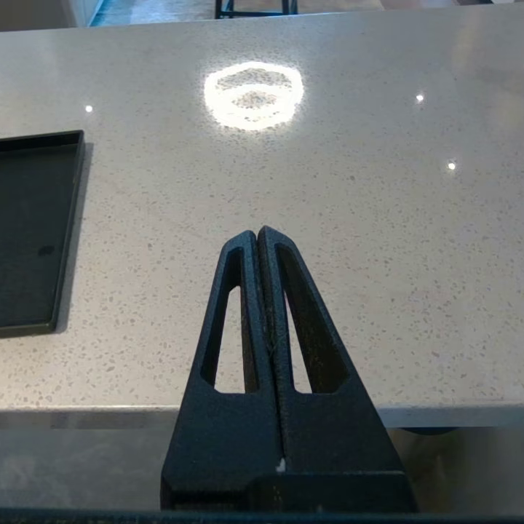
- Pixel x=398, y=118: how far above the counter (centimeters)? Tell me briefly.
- Its height is 0.0 cm.
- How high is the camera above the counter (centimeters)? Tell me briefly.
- The camera is at 29.9 cm.
